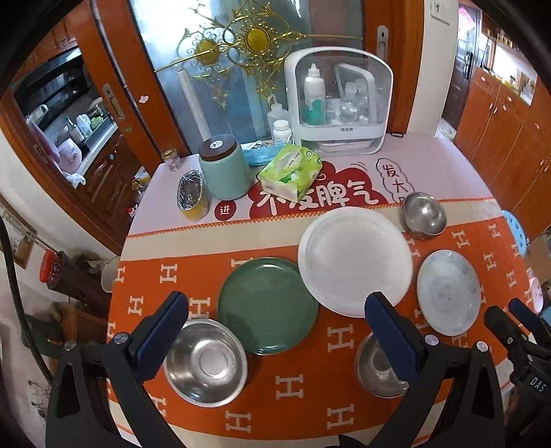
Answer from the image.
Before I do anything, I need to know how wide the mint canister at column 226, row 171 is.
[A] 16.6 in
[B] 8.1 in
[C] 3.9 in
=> [C]
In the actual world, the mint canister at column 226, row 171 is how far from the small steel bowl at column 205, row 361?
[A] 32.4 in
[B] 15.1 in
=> [B]
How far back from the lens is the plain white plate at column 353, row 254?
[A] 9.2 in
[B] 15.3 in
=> [B]
